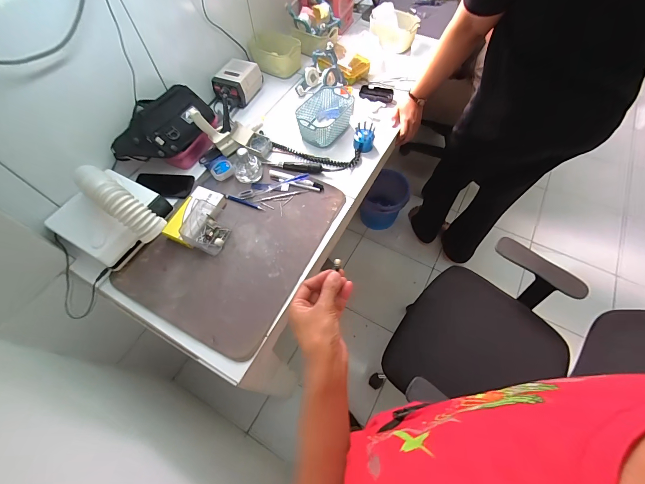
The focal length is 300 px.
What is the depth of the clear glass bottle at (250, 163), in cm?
79.7
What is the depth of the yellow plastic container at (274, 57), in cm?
104.9
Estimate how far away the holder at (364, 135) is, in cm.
85.0
